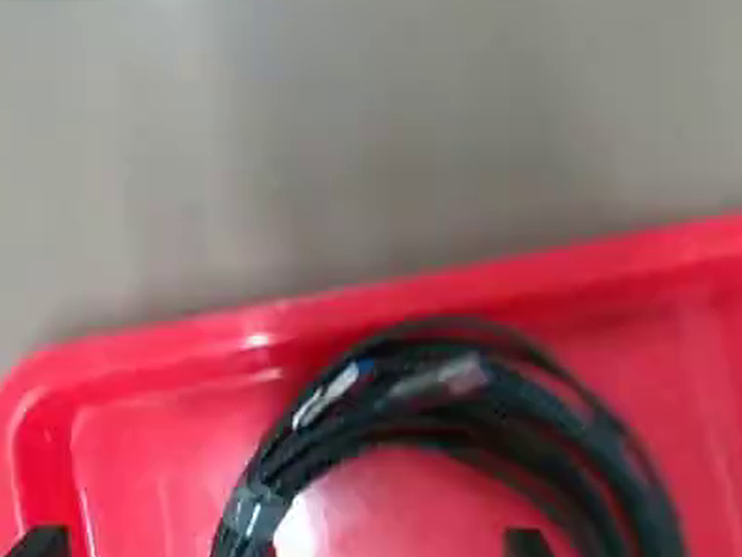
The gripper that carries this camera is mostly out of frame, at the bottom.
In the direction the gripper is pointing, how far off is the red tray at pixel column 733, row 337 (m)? 0.14
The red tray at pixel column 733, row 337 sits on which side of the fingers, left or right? right
